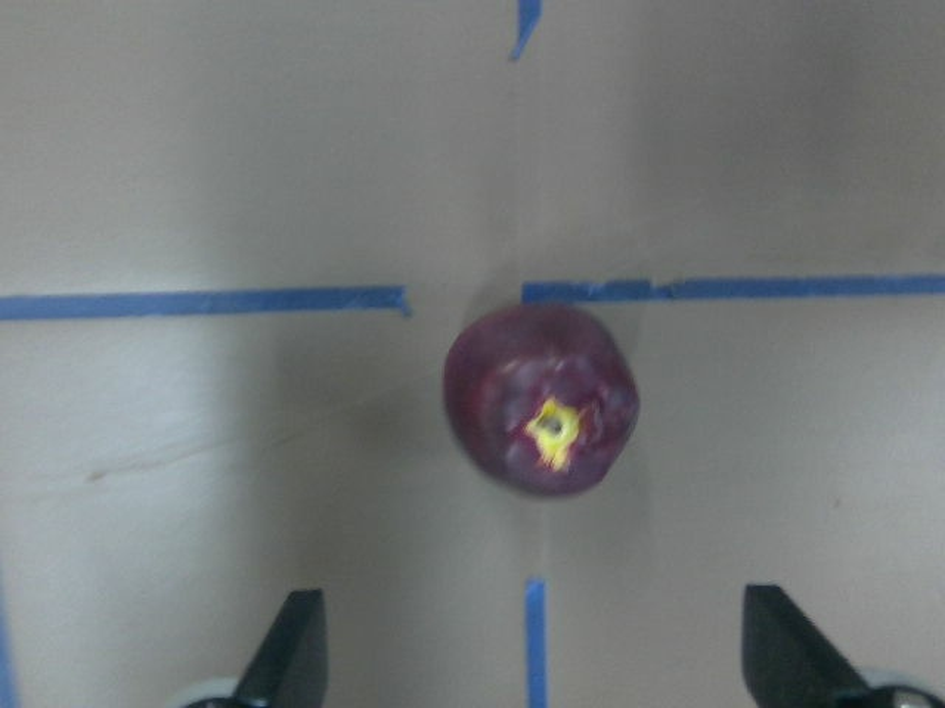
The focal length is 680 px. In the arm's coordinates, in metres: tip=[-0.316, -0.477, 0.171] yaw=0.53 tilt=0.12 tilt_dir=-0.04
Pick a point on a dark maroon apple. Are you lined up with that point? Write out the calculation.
Dark maroon apple: pixel (539, 391)
Going straight down, the gripper lands at: (477, 448)
Offset right in the image ≈ 0.022 m
Offset up in the image ≈ 0.026 m
Image right, in the arm's axes = (cos(yaw), sin(yaw)) = (cos(0.53), sin(0.53)) = (0.863, 0.506)
Image up, in the arm's axes = (-sin(yaw), cos(yaw)) = (-0.506, 0.863)
Move = offset right × image right + offset up × image up = 0.022 × (0.863, 0.506) + 0.026 × (-0.506, 0.863) = (0.006, 0.034) m
New position = tip + move = (-0.316, -0.477) + (0.006, 0.034) = (-0.310, -0.443) m
Length of the move = √(0.006² + 0.034²) = 0.035 m
Lined up (within 0.02 m)? 0.035 ≥ 0.02, so no
